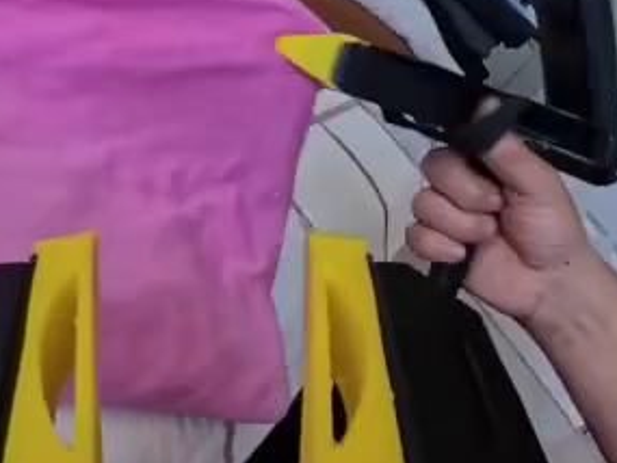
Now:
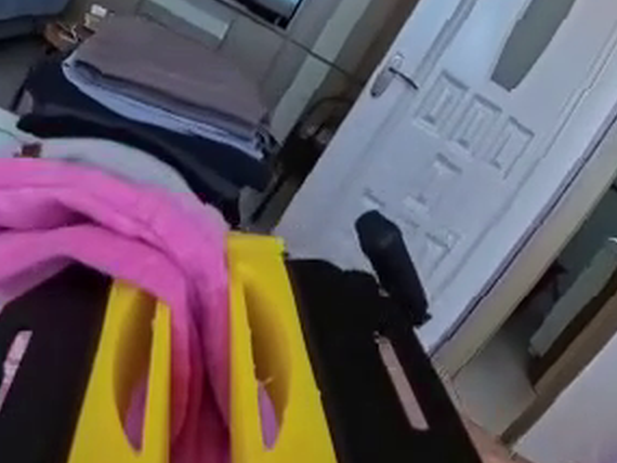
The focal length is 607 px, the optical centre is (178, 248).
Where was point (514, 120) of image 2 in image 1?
out of view
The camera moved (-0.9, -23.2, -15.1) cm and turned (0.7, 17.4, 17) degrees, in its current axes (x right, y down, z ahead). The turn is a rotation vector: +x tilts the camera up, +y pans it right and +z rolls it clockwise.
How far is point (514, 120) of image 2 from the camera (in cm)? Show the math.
In image 1: out of view, so can't triangulate
Depth by eye: about 227.2 cm
